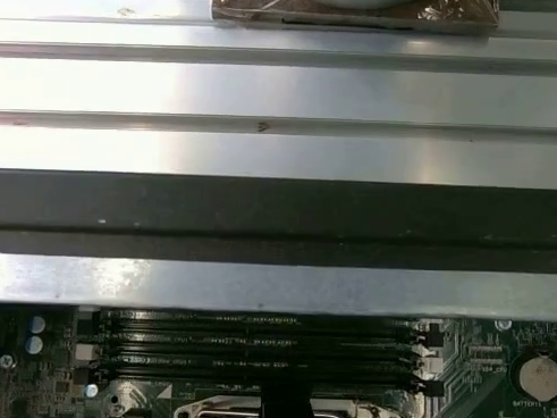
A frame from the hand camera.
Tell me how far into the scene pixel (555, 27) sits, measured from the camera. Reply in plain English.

I'd say 10.6 inches.

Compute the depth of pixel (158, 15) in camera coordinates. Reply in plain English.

Somewhere near 10.1 inches.

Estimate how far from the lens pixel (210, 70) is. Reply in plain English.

The depth is 9.9 inches.

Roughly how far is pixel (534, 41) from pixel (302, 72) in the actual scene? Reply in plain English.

It comes to 5.3 inches.

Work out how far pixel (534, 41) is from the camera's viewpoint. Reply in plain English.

It's about 10.5 inches away.

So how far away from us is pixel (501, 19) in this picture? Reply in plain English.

I'd say 10.5 inches.

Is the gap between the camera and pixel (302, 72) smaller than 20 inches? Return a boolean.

true

